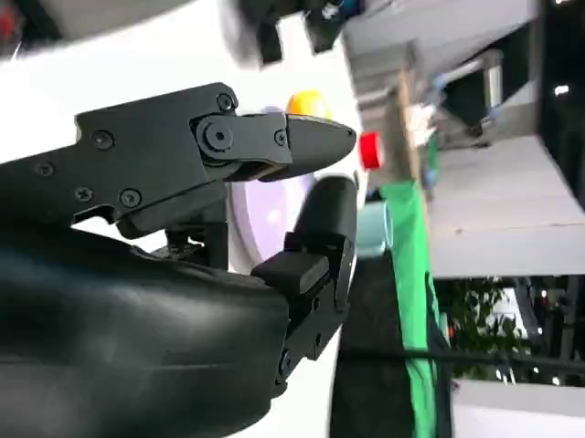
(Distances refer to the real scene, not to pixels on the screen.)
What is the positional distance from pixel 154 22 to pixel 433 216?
99.35 inches

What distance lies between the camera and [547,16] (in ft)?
8.865

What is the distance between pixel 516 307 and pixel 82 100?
14.006ft

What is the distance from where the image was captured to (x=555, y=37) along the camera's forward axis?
2776 millimetres

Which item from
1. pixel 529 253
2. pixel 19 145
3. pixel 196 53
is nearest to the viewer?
pixel 19 145

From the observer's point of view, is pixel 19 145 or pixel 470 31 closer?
pixel 19 145

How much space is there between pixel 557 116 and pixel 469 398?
2.625 m

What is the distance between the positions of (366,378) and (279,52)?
2.259 feet

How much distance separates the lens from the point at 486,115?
7.024 feet

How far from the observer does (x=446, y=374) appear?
119.7 centimetres

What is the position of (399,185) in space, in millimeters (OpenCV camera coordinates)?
(370, -128, 1238)

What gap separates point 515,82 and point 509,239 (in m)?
1.012

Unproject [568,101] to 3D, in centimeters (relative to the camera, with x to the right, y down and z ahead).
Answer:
(236.6, -104.2, 304.6)

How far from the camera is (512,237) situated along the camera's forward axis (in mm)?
2302

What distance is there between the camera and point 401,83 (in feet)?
5.620

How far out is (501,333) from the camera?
3.565 metres

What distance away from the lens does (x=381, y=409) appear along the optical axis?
0.715m

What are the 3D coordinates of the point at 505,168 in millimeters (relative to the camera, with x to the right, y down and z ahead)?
(1551, -395, 2585)

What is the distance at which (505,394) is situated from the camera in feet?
6.570

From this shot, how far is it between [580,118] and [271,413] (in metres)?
3.914

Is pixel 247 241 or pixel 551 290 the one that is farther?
pixel 551 290

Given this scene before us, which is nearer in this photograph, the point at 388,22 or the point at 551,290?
the point at 388,22

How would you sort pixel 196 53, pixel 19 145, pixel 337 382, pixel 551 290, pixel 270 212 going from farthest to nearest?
pixel 551 290 > pixel 337 382 > pixel 270 212 > pixel 196 53 > pixel 19 145
